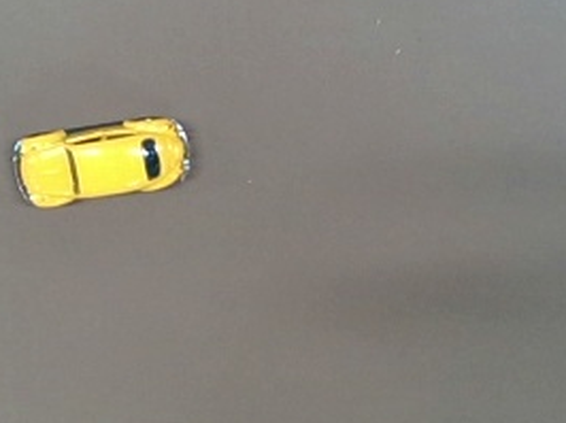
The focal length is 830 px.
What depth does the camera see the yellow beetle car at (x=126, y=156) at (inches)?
20.0 inches

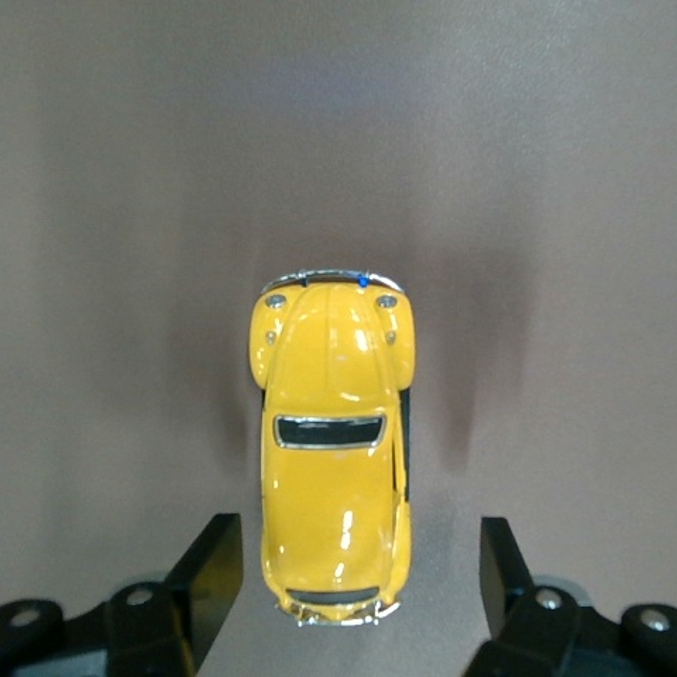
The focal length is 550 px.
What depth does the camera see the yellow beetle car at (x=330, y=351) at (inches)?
5.6 inches

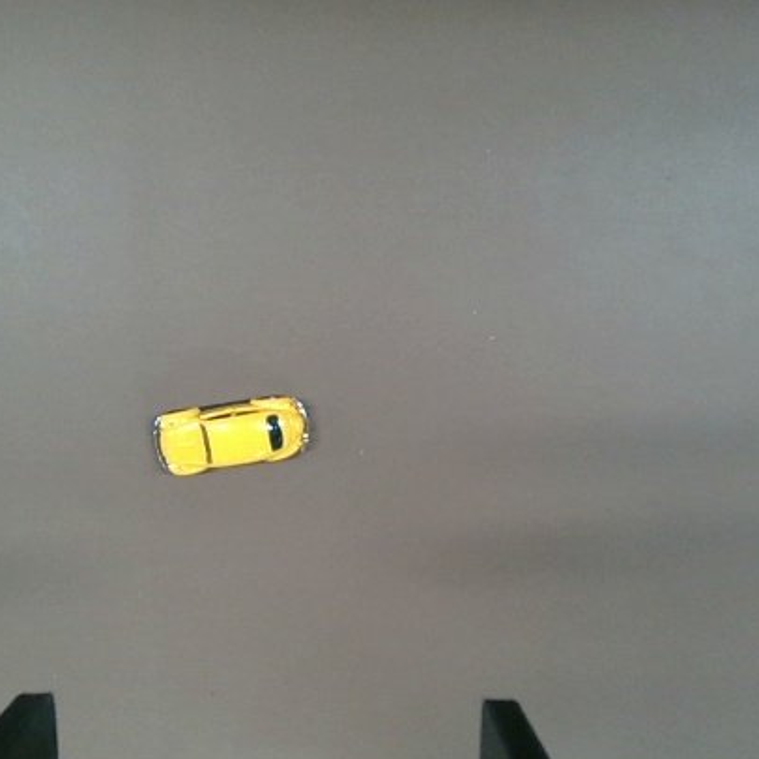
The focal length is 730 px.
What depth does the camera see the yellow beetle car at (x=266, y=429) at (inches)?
20.1 inches

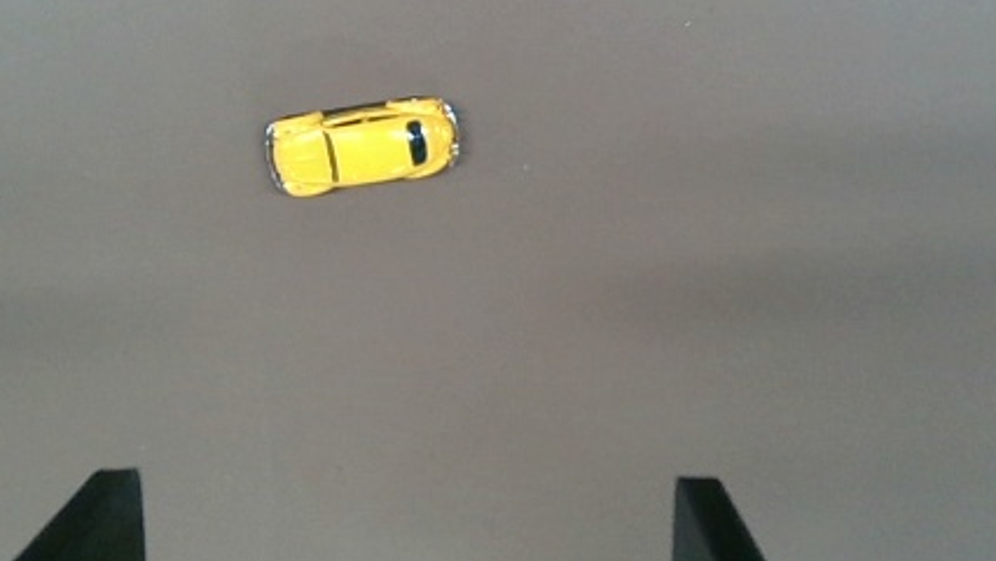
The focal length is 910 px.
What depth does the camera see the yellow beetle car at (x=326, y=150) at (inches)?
20.2 inches

